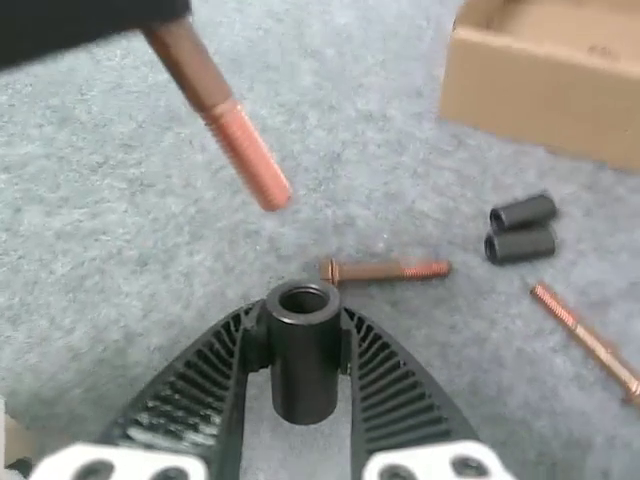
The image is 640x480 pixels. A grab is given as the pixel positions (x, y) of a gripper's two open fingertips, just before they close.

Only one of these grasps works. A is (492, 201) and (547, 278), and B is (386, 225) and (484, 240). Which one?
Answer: A

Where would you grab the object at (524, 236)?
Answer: [[470, 214], [573, 257]]

